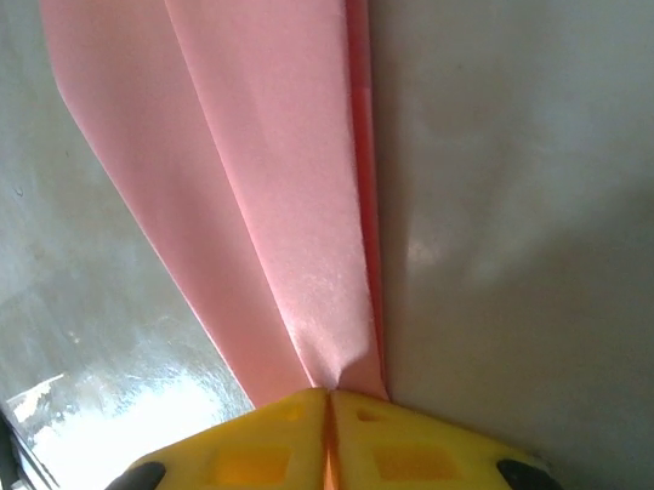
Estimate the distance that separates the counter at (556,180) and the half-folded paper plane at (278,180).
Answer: 4.3 cm
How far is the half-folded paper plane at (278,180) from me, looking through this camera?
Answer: 8.1 cm
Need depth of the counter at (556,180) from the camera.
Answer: 5.6 cm
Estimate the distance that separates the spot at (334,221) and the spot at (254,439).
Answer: 3.5 cm
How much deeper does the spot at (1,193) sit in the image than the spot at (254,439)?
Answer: 11.2 cm
